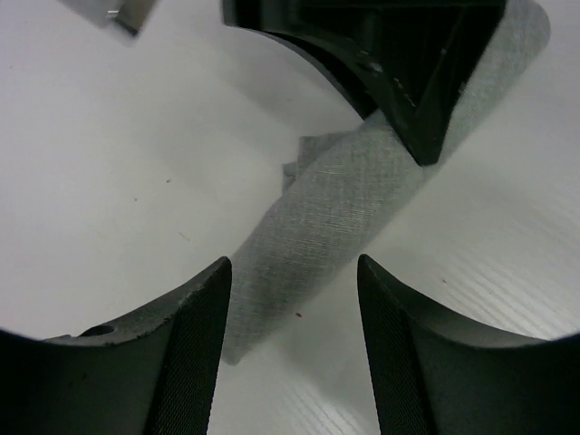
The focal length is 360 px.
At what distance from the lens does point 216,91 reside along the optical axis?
270mm

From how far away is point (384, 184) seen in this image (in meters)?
0.184

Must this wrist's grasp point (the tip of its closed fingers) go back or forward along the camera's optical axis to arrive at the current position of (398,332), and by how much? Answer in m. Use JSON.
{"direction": "back", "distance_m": 0.061}

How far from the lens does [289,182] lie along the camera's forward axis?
9.11 inches

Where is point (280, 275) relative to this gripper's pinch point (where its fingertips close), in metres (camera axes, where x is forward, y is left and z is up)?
(0.035, 0.006, -0.010)

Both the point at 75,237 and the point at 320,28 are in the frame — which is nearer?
the point at 320,28

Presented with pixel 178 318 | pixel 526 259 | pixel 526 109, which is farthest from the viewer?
pixel 526 109

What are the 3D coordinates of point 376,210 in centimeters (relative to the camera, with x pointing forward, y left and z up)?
(18.5, -4.2, 0.4)

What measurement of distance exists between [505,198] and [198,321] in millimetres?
174

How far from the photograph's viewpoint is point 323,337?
0.198 m

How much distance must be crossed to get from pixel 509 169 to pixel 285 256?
0.133 meters

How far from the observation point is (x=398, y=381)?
0.090 meters

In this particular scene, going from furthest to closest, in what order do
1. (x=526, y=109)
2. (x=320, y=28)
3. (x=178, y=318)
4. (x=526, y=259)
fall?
1. (x=526, y=109)
2. (x=526, y=259)
3. (x=320, y=28)
4. (x=178, y=318)

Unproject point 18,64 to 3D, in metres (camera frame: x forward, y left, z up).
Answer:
(0.354, 0.278, 0.155)

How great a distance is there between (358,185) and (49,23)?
0.381 m

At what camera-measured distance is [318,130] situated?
0.773 feet

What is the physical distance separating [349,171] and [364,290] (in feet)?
0.239

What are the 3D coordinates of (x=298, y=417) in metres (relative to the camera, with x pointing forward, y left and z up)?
(0.190, -0.002, -0.107)

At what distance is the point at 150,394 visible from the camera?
0.068 m

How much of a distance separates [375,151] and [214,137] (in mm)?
128

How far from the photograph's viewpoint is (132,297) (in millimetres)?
240

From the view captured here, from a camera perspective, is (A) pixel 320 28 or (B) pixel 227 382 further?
(B) pixel 227 382

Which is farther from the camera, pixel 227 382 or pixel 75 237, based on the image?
pixel 75 237

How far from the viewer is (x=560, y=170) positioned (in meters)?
0.188

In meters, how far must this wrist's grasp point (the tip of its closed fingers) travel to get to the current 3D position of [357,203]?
0.054

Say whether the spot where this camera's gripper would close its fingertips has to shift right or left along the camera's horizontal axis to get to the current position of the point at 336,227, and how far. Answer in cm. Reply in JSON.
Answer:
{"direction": "right", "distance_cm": 2.3}

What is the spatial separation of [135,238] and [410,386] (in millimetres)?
224
